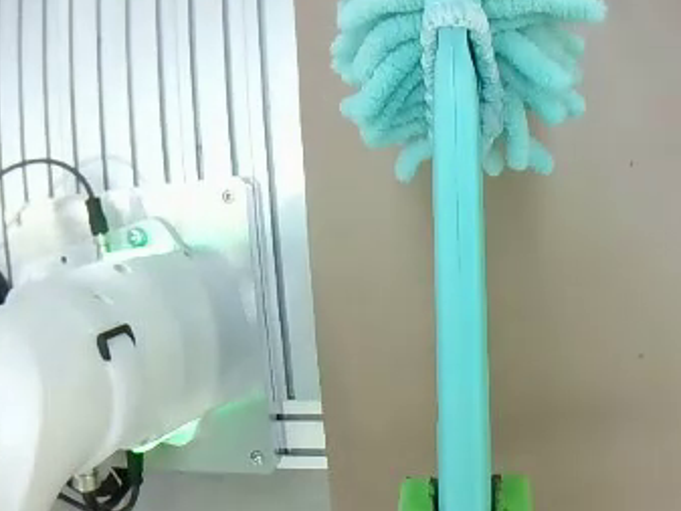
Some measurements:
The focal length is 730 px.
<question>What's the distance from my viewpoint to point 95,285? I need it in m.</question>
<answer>0.468 m</answer>
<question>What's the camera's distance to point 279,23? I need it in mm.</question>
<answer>546 mm</answer>
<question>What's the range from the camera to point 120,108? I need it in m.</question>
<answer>0.590 m</answer>
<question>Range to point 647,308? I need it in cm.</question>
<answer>36.6 cm</answer>
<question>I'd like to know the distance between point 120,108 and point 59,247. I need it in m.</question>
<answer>0.130 m</answer>
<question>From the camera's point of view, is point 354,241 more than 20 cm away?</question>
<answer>Yep</answer>
